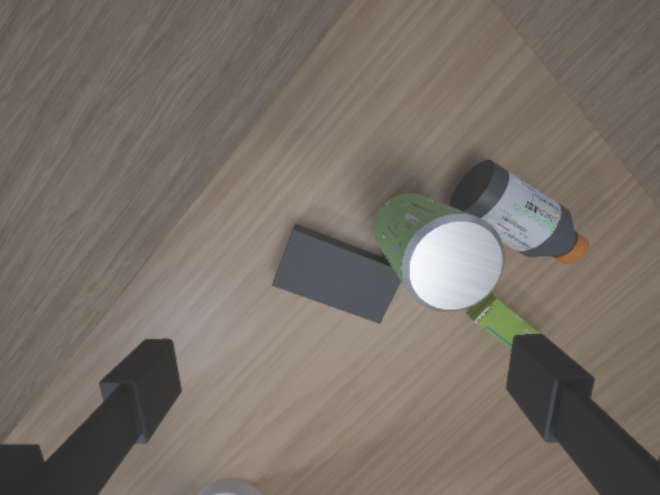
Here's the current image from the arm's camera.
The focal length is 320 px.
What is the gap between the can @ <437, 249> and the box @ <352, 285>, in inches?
0.2

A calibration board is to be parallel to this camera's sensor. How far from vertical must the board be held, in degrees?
74

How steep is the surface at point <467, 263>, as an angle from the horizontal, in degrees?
0

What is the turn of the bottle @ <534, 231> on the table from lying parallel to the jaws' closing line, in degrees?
31

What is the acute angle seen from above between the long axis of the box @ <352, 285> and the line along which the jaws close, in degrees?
23

